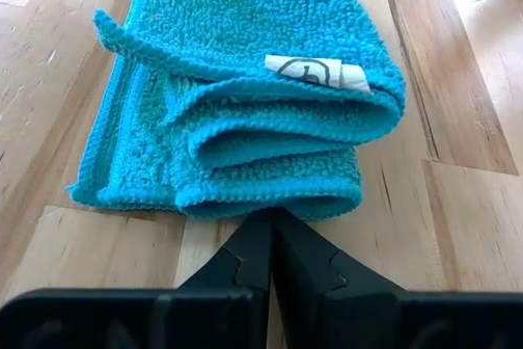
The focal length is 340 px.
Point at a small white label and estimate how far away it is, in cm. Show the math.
Pixel: (314, 74)
Endpoints: (265, 63), (366, 78)
Apparent span = sqrt((366 - 265)^2 + (78 - 63)^2) = 102 px
Real span ≈ 2.6 cm
Distance from the camera = focal length * real span / apparent span = 340 * 2.6 / 102 = 8.7 cm
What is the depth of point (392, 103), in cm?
8.7
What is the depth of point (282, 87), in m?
0.08
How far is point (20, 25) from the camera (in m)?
0.14
